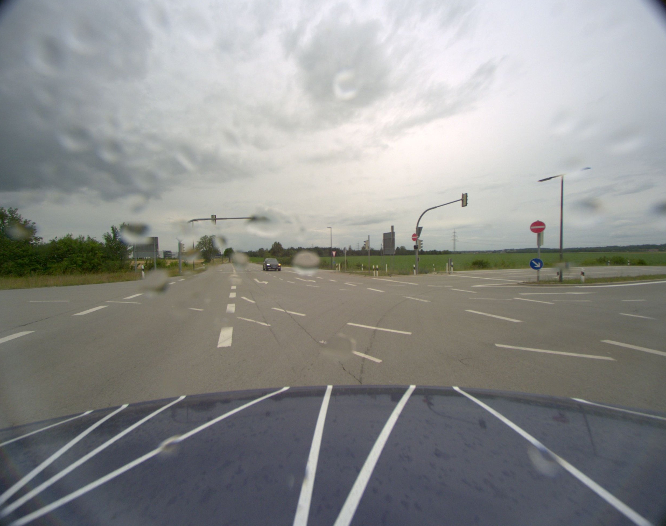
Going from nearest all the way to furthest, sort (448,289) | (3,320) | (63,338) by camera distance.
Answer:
(63,338), (3,320), (448,289)

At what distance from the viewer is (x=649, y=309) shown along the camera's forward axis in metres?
8.48

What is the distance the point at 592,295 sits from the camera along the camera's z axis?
1196 cm

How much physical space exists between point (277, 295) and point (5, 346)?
24.4ft

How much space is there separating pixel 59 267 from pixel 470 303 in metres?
34.2

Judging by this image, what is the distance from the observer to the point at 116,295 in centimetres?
1121

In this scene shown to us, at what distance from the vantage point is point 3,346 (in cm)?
466

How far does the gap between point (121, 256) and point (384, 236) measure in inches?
1201

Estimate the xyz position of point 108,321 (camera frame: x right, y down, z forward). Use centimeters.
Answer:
(-603, 157, 653)

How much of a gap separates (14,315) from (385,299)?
12.0 meters

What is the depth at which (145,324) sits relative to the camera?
6.24 metres

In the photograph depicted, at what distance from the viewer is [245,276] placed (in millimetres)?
23288

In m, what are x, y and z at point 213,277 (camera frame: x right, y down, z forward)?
(-10.89, 1.30, 22.21)

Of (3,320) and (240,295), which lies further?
(240,295)

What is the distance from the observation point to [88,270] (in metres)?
25.5

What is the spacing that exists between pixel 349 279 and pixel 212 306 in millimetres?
12203

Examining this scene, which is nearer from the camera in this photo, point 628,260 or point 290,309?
point 290,309

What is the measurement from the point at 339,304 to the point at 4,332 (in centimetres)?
839

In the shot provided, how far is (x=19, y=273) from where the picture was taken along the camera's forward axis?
21336 millimetres

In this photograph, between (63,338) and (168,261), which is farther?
(168,261)

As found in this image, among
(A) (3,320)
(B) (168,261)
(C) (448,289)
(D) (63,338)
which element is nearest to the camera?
(D) (63,338)

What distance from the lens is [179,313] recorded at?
7411 mm

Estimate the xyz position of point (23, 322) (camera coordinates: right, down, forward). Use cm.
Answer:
(-812, 157, 634)
